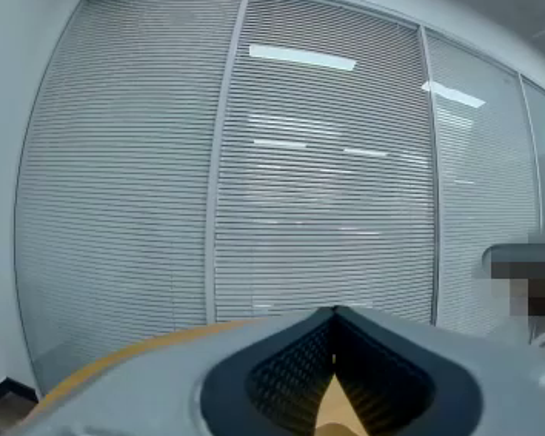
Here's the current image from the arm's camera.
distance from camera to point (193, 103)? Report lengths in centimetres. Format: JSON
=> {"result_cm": 99}
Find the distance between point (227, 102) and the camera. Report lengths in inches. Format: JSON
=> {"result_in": 39}
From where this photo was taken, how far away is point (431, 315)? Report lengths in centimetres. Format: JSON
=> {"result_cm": 100}
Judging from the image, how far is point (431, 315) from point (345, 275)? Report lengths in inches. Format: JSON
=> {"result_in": 22}
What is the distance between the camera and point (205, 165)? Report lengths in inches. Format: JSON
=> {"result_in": 39}
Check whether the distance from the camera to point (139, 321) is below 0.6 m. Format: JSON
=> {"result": false}
